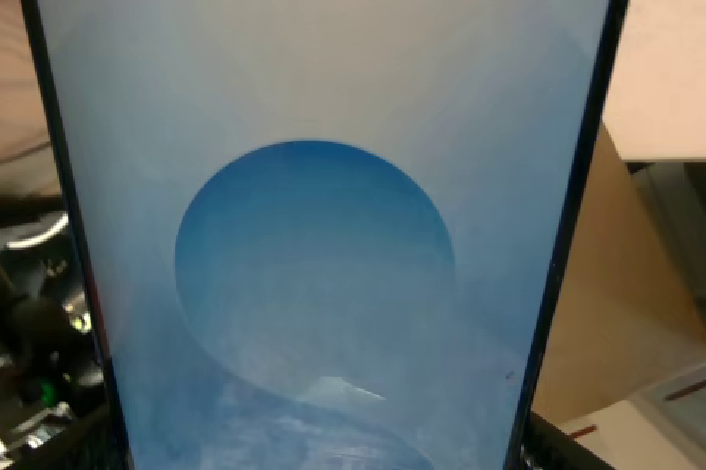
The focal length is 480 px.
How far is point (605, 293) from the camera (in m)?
0.90
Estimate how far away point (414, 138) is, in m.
0.07
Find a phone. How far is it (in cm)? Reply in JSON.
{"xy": [322, 152], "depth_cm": 6.9}
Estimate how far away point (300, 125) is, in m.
0.07
